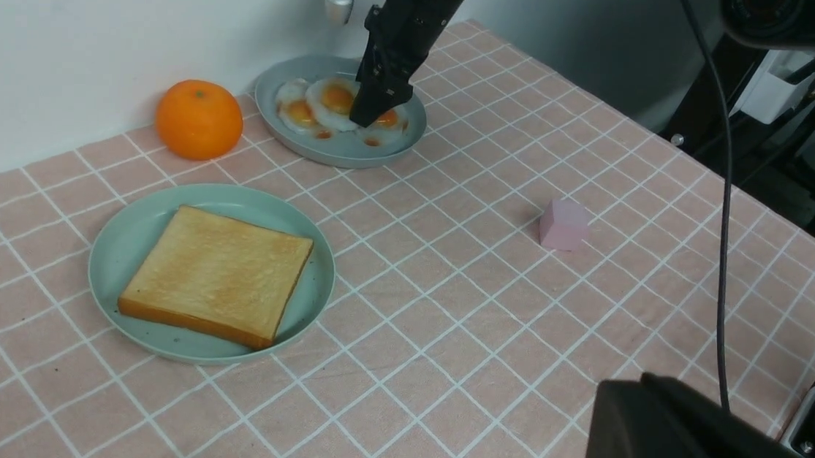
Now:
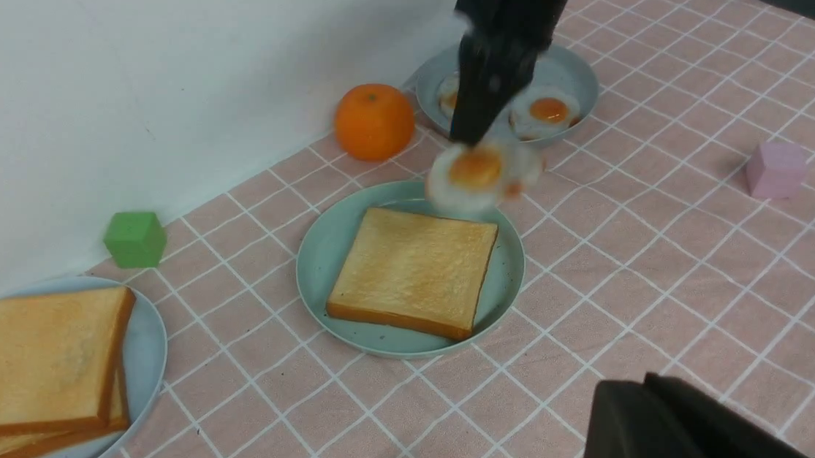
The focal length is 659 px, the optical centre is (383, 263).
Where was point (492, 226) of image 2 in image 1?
[307, 241]
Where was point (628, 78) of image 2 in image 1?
[453, 125]
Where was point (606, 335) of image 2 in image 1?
[400, 356]
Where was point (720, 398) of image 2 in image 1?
[492, 423]
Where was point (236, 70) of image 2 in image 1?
[51, 36]
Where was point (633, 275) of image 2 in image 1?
[431, 304]
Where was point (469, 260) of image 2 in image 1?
[279, 271]
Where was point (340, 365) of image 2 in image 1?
[125, 366]
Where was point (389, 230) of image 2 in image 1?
[200, 231]
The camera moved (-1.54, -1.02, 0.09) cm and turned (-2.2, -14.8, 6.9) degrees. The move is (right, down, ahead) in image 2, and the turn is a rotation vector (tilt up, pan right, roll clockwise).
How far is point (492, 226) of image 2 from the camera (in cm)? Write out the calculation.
Same point in image 1: (307, 241)
Lens distortion: small
Without the rotation = (307, 241) rotated by (2.2, 14.8, -6.9) degrees = (474, 214)
Disparity in x = 474 - 492 = -18 px
Pixels from centre = 474 - 383 = 91 px
Depth = (focal length × move right - pixels from centre × move ahead) / disparity = (659 × (-1.54) - 91 × 0.09) / (-18) = (-1014.86 - 8.19) / (-18) = -1023.05 / (-18) = 56.8 cm
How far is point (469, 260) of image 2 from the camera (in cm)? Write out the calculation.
Same point in image 1: (279, 271)
Lens distortion: small
Without the rotation = (279, 271) rotated by (2.2, 14.8, -6.9) degrees = (450, 248)
Disparity in x = 450 - 469 = -19 px
Pixels from centre = 450 - 383 = 67 px
Depth = (focal length × move right - pixels from centre × move ahead) / disparity = (659 × (-1.54) - 67 × 0.09) / (-19) = (-1014.86 - 6.03) / (-19) = -1020.89 / (-19) = 53.7 cm
